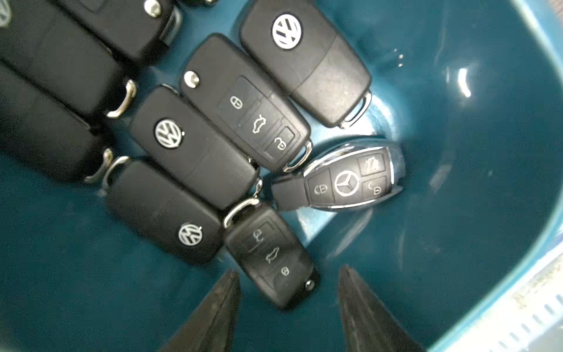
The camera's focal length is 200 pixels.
1. Identify whether the black car key at column 227, row 87 is left or right of the gripper in the image.
left
2. How far away along the pointing direction is the black car key at column 227, row 87 from the gripper fingertips? [centimeters] No need to be exact.
3 cm
3. in gripper-cam coordinates, is the black car key at column 227, row 87 an up move or a down move?
up
